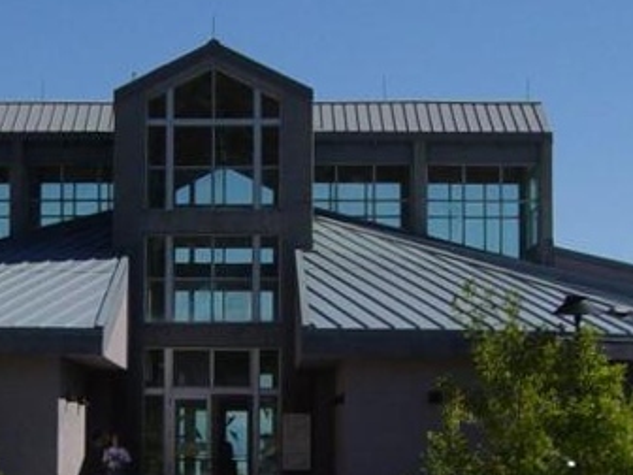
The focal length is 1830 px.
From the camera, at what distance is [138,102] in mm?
36069

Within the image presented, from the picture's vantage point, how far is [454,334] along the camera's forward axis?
30409mm

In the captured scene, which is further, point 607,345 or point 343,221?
point 343,221

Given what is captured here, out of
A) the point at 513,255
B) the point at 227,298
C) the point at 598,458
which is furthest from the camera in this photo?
the point at 513,255

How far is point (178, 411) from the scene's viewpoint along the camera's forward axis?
116 ft

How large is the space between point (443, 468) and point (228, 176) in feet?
45.9

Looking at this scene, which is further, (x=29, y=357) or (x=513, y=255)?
(x=513, y=255)

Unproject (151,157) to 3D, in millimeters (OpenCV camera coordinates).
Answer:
(-3249, -1581, 36064)

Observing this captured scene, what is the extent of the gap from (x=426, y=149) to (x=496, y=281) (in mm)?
10274

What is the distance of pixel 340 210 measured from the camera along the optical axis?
44534mm

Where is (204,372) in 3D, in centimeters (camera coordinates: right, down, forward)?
(-218, 262, 3558)

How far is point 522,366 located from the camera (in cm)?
2290

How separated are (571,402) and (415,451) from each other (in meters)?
8.56

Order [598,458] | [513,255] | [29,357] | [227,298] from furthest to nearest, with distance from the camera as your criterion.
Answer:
[513,255] → [227,298] → [29,357] → [598,458]

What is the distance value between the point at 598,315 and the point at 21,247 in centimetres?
1246

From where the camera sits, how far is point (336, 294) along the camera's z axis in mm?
32875

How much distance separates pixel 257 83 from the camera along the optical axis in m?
36.2

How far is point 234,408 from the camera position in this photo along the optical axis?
117 ft

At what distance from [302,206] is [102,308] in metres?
6.36

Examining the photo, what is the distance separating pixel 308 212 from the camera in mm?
36129

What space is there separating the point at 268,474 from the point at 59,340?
24.0 ft

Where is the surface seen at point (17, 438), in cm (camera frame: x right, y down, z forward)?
(-496, 333, 3019)

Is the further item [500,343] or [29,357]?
[29,357]
